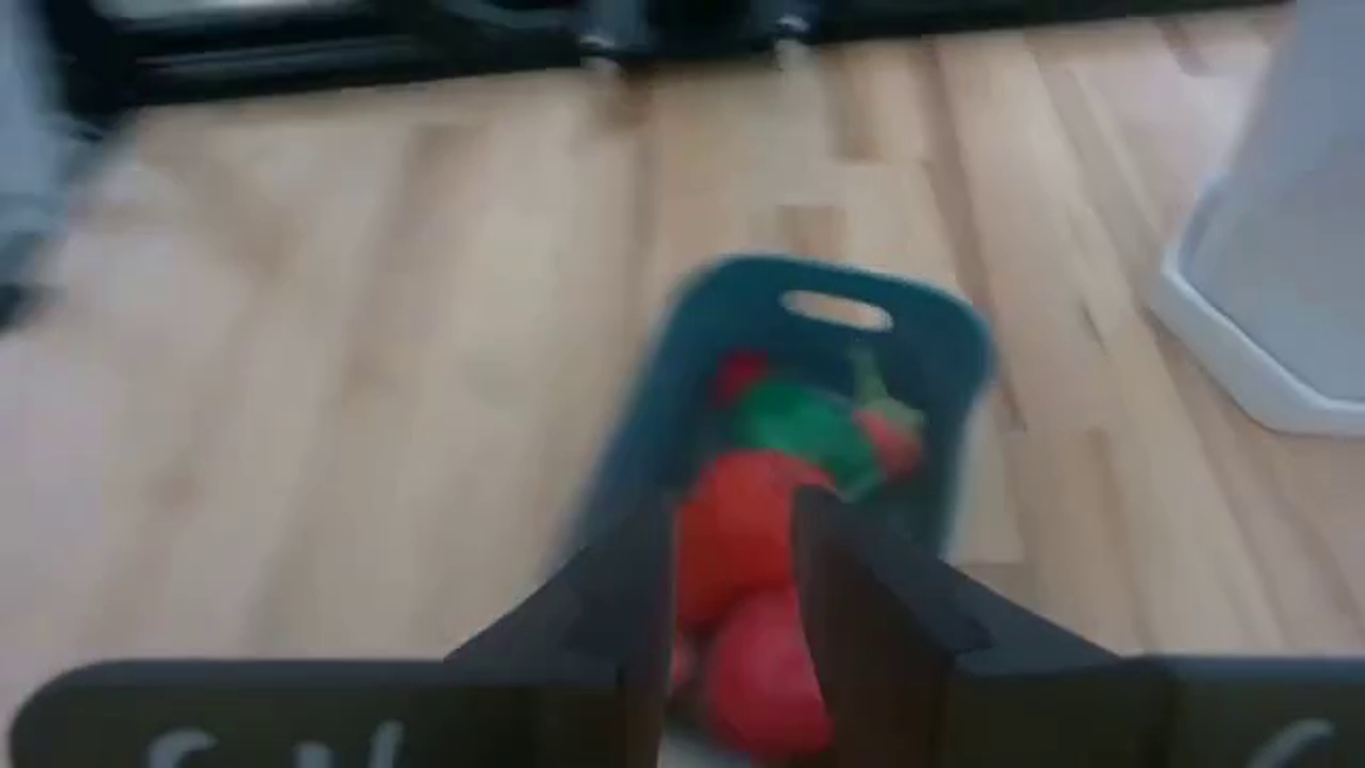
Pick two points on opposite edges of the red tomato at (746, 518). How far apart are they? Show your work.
Real size ≈ 5.3 cm
Edge pixels: (701, 627), (774, 452)
Size in pixels = √((774 − 701)² + (627 − 452)²) = 190 px
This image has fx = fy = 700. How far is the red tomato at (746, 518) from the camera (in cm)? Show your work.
Distance from the camera = focal length × real size ÷ size in pixels = 700 × 5.3 ÷ 190 = 19.5 cm
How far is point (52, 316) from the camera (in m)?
0.346
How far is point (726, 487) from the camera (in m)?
0.186
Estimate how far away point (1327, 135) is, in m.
0.190
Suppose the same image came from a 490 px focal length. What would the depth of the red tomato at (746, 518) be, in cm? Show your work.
Distance from the camera = focal length × real size ÷ size in pixels = 490 × 5.3 ÷ 190 = 13.7 cm
